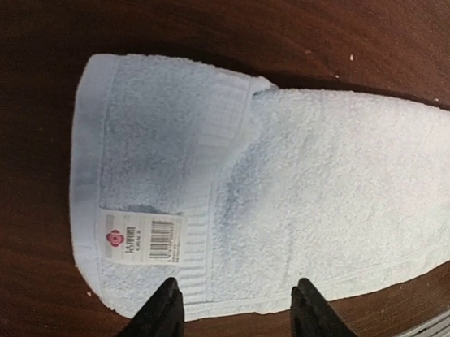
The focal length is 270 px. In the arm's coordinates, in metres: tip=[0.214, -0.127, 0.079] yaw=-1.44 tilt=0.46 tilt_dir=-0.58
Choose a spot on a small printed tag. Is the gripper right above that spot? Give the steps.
Small printed tag: pixel (136, 239)
Where the gripper would land: (203, 232)
Gap right in the image ≈ -0.039 m
Gap up in the image ≈ 0.000 m
Image right, in the arm's axes = (cos(yaw), sin(yaw)) = (cos(-1.44), sin(-1.44)) = (0.130, -0.991)
Image up, in the arm's axes = (-sin(yaw), cos(yaw)) = (0.991, 0.130)
Move = gap right * image right + gap up * image up = -0.039 * (0.130, -0.991) + 0.000 * (0.991, 0.130) = (-0.005, 0.039) m
New position = tip + move = (0.214, -0.127) + (-0.005, 0.039) = (0.209, -0.088) m
Length of the move = sqrt((-0.005)^2 + 0.039^2) = 0.039 m
Lined up (within 0.02 m)? 0.039 >= 0.02, so no
